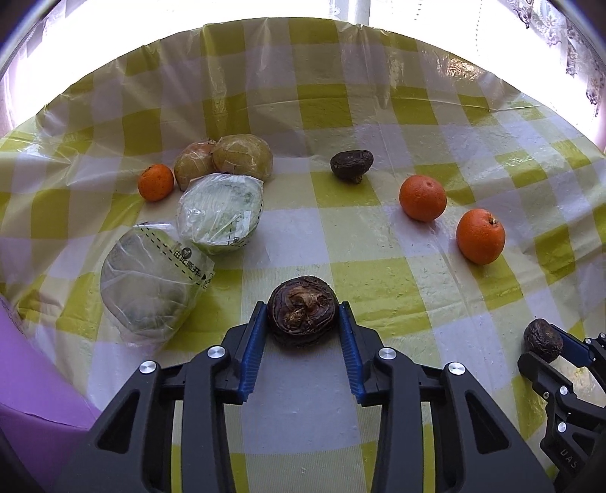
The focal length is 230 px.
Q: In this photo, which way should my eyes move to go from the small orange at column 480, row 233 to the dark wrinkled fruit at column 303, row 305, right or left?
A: Left
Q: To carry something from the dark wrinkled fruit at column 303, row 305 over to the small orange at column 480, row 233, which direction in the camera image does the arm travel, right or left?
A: Right
